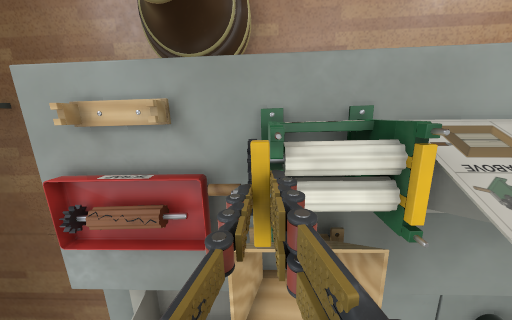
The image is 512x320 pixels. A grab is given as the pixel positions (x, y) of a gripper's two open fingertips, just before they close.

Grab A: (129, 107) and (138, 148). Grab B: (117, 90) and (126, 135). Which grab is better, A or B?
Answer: B

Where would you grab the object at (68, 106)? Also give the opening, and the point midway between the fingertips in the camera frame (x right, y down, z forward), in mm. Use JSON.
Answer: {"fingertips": [[117, 94], [123, 131]], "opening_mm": 73, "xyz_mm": [-276, -95, 399]}

